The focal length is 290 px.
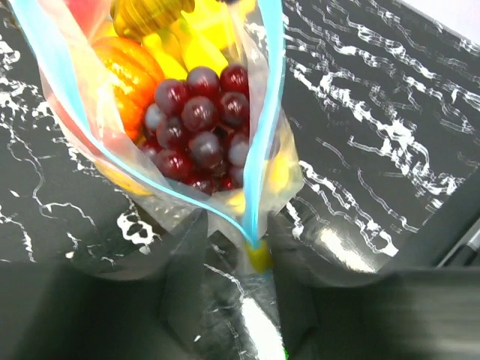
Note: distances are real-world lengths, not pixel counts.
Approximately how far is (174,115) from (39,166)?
0.238m

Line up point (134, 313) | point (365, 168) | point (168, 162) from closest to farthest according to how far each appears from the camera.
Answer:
point (134, 313), point (168, 162), point (365, 168)

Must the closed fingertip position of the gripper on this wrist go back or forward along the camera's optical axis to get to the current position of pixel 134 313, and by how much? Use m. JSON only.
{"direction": "back", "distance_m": 0.110}

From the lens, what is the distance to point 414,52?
442 mm

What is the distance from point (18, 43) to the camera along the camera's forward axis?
40.4 centimetres

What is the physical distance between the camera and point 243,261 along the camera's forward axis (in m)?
0.279

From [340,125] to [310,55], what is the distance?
129mm

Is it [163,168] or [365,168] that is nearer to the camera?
[163,168]

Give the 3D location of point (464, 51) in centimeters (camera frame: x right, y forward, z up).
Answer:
(34.7, 44.9, 20.4)

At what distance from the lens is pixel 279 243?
0.349ft

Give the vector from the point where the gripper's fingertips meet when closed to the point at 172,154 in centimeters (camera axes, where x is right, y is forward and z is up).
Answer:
(-3.6, 1.2, 3.5)

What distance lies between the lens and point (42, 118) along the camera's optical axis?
13.59 inches

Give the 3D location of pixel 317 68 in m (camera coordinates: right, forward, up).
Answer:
(0.107, 0.412, 0.163)

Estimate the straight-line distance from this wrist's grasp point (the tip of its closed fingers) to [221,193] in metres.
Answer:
0.034

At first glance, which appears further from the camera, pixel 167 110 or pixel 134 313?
pixel 167 110

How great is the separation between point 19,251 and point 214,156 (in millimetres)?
237

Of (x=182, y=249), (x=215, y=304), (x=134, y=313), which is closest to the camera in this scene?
(x=134, y=313)

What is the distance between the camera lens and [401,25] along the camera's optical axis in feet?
1.552

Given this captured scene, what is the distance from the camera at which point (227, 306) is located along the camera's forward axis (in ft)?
0.851

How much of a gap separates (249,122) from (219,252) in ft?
0.513

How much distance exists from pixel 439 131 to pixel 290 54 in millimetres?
226

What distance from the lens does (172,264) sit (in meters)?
0.086

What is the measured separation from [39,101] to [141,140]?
263 mm

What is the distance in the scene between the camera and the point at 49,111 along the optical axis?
0.351 metres

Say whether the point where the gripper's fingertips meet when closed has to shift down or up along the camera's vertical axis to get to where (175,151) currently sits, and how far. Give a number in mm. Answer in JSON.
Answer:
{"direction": "up", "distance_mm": 36}

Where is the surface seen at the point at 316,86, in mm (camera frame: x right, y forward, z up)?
(102, 394, 130)

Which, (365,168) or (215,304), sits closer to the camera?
(215,304)
